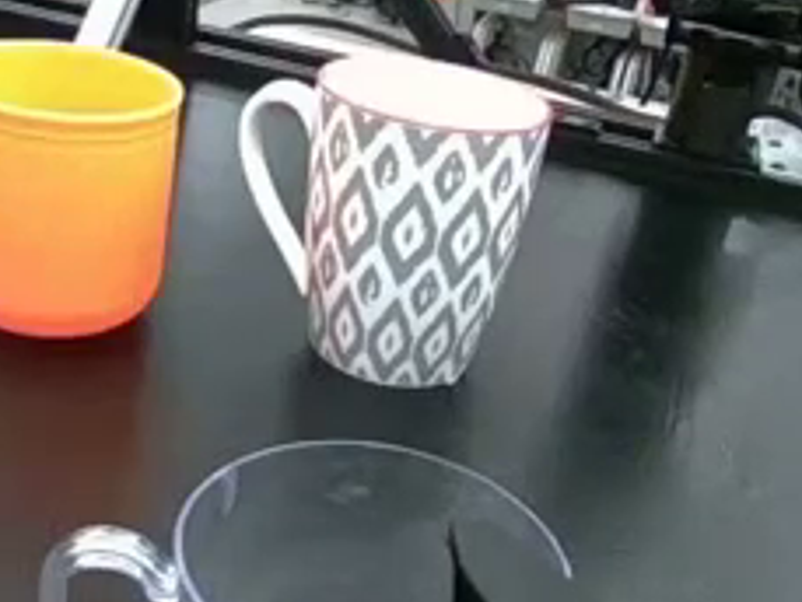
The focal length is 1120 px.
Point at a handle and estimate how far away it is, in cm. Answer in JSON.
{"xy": [292, 92], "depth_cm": 40.4}
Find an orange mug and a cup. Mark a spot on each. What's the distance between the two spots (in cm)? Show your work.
Orange mug: at (89, 162), depth ≈ 37.1 cm
Cup: at (432, 127), depth ≈ 36.3 cm
Difference across the image ≈ 11.3 cm
Depth difference = 37.1 − 36.3 = 0.8 cm
Distance = √(difference across the image² + depth difference²) = √(11.3² + 0.8²) = 11.3 cm
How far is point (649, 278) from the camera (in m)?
0.548
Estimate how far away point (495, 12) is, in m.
2.055
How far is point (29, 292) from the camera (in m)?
0.392
